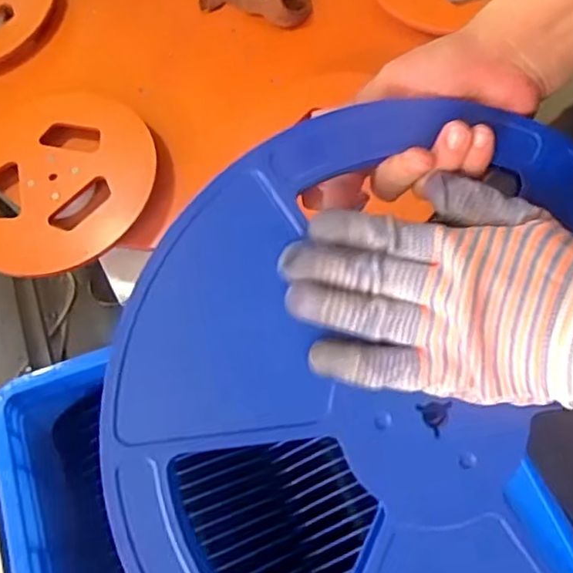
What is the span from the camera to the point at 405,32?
866 millimetres

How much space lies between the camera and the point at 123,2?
99.3cm

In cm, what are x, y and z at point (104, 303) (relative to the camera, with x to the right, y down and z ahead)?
(-39.2, 3.2, 136.7)

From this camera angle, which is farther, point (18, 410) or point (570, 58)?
point (18, 410)

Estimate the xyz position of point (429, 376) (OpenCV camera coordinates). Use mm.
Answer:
(70, 43, 301)

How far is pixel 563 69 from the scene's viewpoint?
1.048ft

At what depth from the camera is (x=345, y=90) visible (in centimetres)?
82.6

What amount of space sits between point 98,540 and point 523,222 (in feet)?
2.384

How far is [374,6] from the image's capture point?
0.883m

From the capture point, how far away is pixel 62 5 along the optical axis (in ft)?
3.342

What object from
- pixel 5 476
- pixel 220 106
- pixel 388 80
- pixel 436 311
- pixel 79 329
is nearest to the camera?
pixel 436 311

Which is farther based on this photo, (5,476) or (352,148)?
(5,476)

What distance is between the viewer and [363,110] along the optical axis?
1.024 feet

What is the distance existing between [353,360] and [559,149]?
161 mm

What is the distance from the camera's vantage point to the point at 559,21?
0.311 m

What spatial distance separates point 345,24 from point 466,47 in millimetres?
634

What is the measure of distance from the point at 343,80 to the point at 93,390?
54.0 cm

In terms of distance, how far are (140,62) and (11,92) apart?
193mm

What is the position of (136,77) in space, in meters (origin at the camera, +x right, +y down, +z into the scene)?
(-0.227, -0.318, 0.909)

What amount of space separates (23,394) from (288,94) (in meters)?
0.520

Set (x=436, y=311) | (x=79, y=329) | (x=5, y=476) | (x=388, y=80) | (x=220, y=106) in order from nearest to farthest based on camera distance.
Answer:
(x=436, y=311) → (x=388, y=80) → (x=5, y=476) → (x=220, y=106) → (x=79, y=329)

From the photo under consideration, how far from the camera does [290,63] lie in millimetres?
884
